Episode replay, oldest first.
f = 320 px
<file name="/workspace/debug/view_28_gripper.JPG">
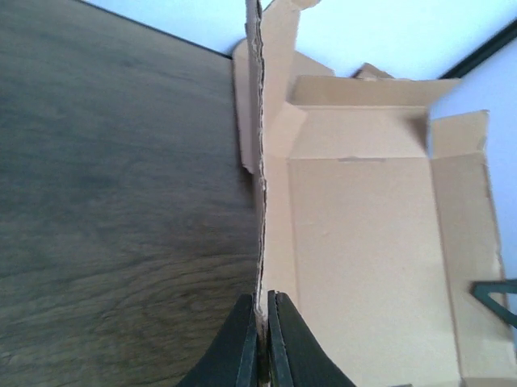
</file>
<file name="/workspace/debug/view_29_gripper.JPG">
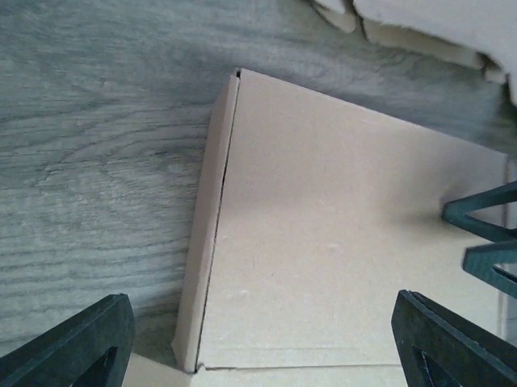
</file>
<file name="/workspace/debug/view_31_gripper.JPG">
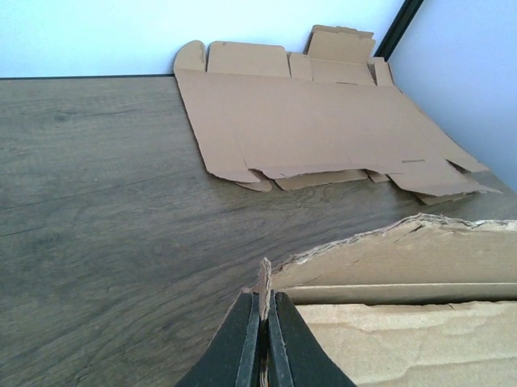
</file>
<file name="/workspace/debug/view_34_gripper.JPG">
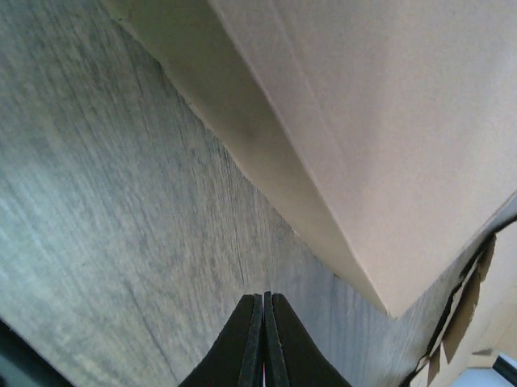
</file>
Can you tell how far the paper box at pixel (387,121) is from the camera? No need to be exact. About 106 mm from the camera.
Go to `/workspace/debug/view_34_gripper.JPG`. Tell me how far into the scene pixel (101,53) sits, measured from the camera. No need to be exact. Its depth is about 107 mm.
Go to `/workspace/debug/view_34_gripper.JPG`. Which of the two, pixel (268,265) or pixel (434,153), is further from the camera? Farther: pixel (268,265)
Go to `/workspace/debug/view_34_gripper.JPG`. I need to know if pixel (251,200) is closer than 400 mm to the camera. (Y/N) Y
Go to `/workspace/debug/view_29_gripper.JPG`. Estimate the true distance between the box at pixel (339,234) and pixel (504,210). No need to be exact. Approximately 169 mm.
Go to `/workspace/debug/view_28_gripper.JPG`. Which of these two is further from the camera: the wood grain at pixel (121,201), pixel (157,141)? Pixel (157,141) is the farther one.
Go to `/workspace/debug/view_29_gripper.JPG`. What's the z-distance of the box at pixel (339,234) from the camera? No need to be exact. Estimated at 214 mm.
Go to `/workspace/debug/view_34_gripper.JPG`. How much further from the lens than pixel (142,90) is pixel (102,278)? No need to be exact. Close to 28 mm.
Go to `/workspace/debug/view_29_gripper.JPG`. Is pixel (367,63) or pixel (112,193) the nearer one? Looks like pixel (112,193).
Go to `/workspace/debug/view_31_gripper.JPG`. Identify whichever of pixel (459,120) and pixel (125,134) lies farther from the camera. Pixel (459,120) is further.
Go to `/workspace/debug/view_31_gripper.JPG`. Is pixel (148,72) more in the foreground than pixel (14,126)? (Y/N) N
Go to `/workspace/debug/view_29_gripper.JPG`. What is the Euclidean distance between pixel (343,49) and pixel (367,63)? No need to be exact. Just about 29 mm.
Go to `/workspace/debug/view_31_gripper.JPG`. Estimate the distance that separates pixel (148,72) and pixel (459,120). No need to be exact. 686 mm
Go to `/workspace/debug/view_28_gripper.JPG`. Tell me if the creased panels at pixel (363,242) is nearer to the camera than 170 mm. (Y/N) N
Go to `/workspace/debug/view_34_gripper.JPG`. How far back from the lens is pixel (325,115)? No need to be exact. About 91 mm.
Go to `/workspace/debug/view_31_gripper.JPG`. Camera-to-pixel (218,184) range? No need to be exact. Looks like 414 mm.
